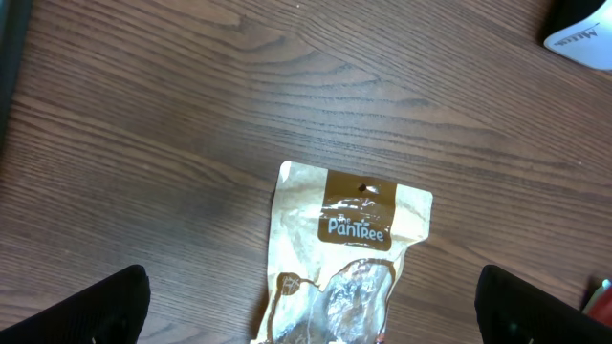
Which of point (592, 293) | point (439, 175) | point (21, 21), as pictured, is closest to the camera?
point (21, 21)

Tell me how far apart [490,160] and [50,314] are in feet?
1.149

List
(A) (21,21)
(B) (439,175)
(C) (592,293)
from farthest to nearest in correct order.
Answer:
(C) (592,293)
(B) (439,175)
(A) (21,21)

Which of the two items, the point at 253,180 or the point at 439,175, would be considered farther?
the point at 439,175

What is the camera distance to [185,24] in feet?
0.817

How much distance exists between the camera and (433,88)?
0.960 ft

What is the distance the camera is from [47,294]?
10.56 inches

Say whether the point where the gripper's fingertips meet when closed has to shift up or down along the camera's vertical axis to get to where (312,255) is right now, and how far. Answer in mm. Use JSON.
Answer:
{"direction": "down", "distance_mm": 40}

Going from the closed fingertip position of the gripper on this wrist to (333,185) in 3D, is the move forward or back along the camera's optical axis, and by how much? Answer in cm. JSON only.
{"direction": "forward", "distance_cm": 18.5}

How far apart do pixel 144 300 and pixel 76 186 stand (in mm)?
217

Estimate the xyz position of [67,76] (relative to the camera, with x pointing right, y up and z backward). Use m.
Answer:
(-0.189, 0.076, -0.242)

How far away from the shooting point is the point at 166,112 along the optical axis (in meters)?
0.258

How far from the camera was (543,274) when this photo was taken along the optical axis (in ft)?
1.158

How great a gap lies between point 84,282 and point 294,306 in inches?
7.35

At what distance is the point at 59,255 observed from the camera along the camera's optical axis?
0.264m

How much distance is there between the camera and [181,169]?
0.879 feet

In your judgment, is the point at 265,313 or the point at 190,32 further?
the point at 265,313

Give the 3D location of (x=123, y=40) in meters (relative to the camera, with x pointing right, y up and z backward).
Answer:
(-0.146, 0.105, -0.244)

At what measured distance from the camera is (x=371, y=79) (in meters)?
0.281

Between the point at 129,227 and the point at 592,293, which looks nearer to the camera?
the point at 129,227

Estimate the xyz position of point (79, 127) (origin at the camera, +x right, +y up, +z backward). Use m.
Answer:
(-0.185, 0.037, -0.249)

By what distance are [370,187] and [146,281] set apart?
0.219m

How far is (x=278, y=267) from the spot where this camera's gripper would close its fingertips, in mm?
197

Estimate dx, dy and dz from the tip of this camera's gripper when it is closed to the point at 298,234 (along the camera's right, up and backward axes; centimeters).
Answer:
(-0.7, -2.1, -18.1)

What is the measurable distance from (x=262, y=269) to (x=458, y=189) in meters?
0.212

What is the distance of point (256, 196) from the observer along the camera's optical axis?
28.3 centimetres

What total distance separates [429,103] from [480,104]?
5.4cm
